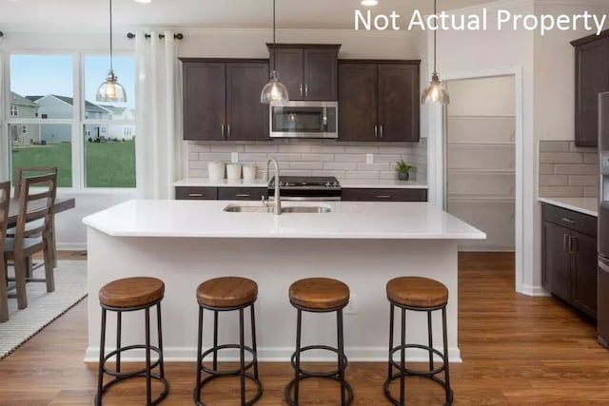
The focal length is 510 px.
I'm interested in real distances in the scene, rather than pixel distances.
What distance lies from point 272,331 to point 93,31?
4.55m

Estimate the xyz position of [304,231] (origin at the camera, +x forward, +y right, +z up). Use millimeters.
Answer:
(2658, -2, -149)

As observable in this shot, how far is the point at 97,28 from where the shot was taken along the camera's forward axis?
587 centimetres

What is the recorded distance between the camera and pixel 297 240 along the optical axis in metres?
3.05

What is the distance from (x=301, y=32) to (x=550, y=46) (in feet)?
8.46

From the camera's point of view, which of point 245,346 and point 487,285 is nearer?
point 245,346

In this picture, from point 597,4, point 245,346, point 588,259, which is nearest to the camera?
point 245,346

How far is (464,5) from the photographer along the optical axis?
4691 mm

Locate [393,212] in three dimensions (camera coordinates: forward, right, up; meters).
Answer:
(3.35, 0.58, -0.06)

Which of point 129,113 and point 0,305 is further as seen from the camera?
point 129,113

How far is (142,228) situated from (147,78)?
11.1 feet

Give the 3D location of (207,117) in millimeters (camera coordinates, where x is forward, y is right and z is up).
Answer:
(5488, -1040, 922)

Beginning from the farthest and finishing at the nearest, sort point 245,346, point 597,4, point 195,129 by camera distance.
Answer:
point 195,129 → point 597,4 → point 245,346

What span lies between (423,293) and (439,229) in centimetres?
37

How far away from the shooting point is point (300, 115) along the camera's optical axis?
5.39m

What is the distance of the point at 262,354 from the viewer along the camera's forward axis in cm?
309

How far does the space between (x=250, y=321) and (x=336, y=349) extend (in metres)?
0.58

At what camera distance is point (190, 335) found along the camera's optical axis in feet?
10.2

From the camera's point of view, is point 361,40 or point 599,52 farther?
point 361,40

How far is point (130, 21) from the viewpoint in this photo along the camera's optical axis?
212 inches

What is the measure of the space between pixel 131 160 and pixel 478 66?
4070mm

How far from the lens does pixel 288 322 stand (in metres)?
3.10

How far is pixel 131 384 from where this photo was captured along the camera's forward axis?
9.20ft
